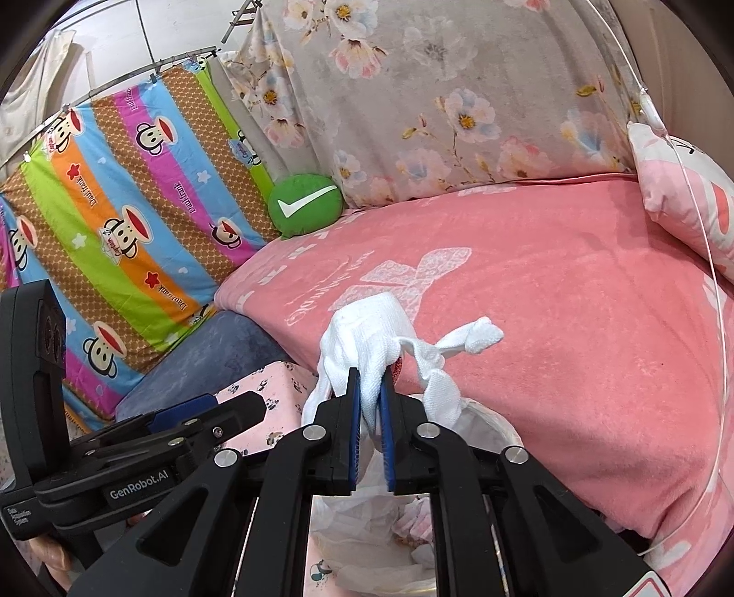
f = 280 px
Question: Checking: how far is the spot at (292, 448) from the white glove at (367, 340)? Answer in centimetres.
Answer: 7.5 centimetres

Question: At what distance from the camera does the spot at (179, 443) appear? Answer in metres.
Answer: 0.080 metres

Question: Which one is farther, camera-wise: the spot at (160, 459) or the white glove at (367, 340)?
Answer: The white glove at (367, 340)

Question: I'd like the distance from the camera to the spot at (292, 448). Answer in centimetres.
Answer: 7.0 centimetres

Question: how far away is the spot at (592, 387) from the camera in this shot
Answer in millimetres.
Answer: 214 millimetres

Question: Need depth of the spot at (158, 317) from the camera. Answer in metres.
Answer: 0.896 metres

